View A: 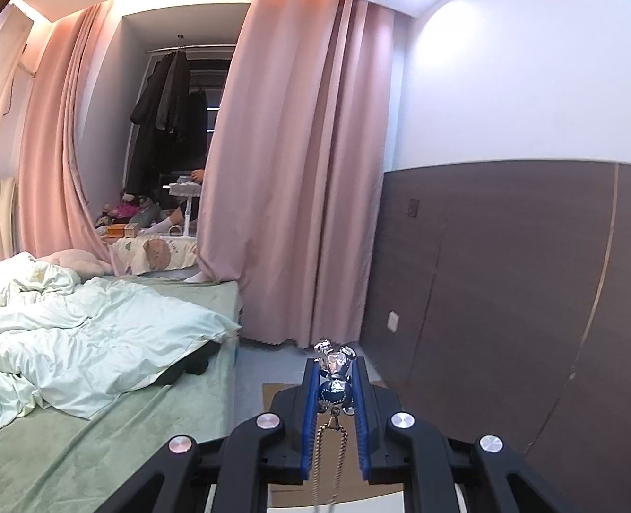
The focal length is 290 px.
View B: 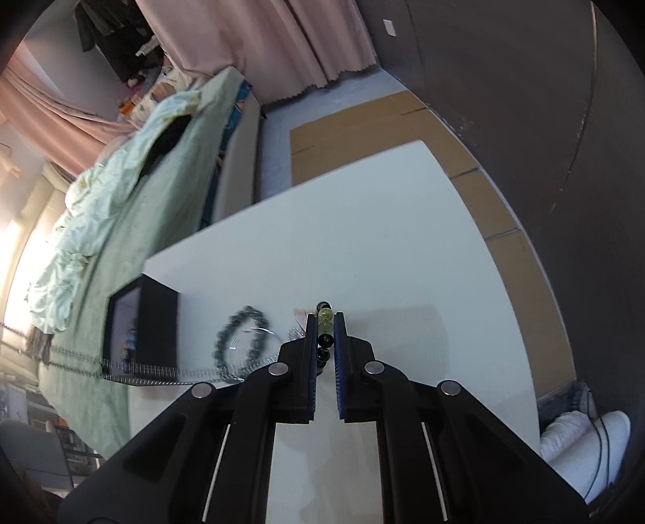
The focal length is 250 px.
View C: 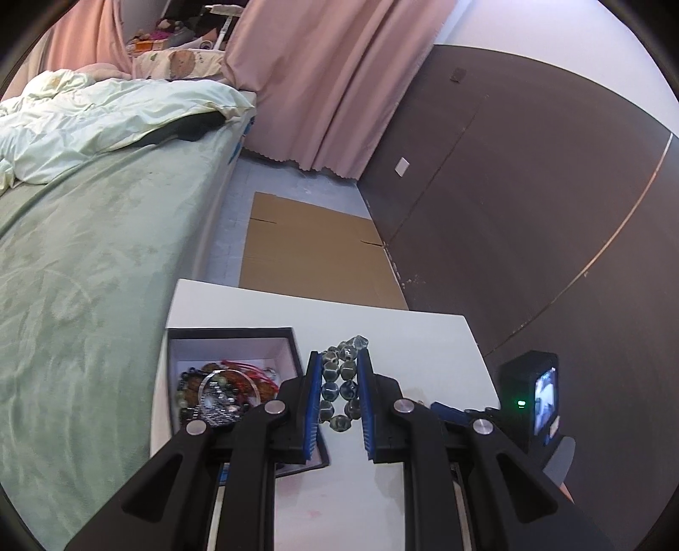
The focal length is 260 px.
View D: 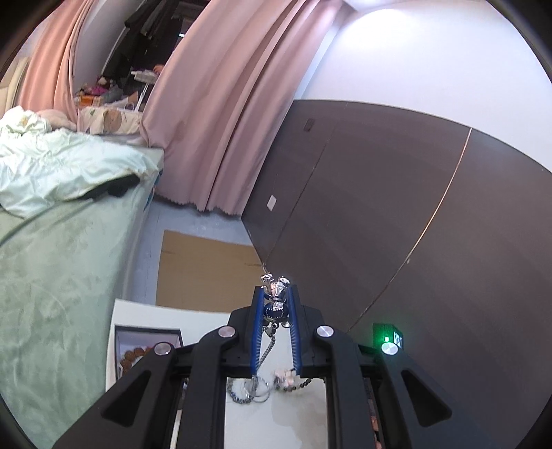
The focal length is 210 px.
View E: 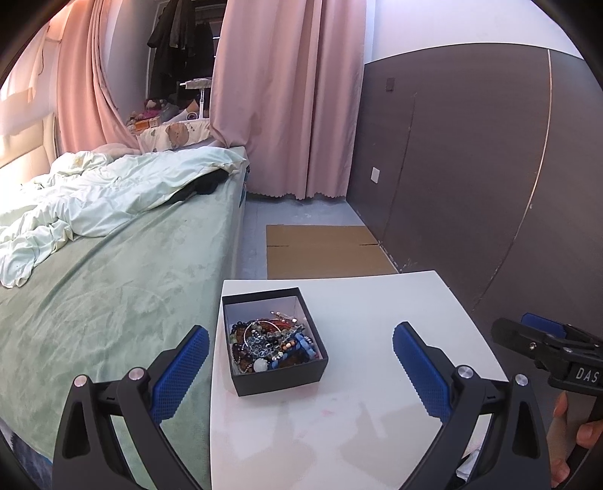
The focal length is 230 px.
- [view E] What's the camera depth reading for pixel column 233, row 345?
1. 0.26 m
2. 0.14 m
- 1
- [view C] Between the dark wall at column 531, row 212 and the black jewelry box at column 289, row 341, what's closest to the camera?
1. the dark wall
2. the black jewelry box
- 2
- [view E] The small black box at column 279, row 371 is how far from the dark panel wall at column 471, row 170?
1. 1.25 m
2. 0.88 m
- 2
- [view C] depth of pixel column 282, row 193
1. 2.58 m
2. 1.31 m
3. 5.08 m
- 2
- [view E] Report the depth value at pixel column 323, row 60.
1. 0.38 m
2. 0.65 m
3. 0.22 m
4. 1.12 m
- 4
